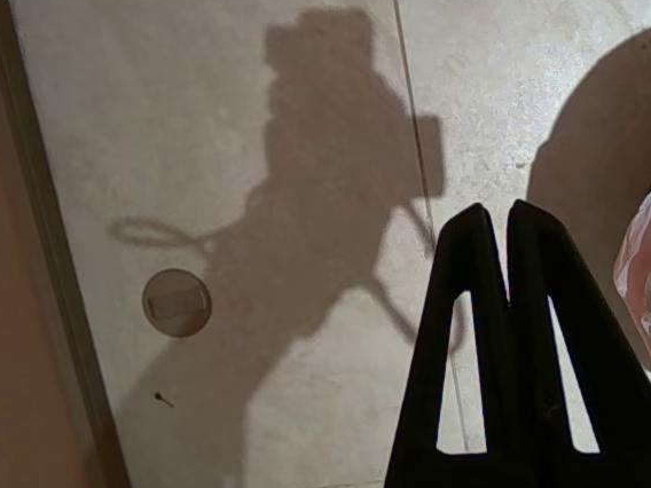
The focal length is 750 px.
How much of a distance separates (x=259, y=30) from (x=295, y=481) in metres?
0.39

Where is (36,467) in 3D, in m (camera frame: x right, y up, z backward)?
(-0.215, -0.169, -0.590)

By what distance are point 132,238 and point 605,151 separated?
40.5 cm

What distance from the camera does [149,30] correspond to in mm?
641

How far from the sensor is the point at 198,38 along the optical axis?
633 mm

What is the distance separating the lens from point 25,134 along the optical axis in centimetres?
65.6

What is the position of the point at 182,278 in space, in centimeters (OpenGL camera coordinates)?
(-12.0, -3.0, -66.4)

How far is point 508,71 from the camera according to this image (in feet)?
1.91

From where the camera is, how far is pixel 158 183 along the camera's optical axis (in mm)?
657

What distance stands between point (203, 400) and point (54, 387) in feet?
0.40

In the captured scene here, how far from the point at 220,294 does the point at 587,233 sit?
316 mm

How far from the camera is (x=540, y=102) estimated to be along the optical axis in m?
0.58

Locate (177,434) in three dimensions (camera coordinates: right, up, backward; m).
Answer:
(-0.130, -0.171, -0.688)

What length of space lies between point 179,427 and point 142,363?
0.217 ft

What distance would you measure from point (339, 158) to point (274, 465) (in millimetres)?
280

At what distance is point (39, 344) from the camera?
0.62m

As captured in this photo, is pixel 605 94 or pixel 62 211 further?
pixel 62 211

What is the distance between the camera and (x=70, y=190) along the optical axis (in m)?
0.67

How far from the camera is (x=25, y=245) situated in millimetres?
632
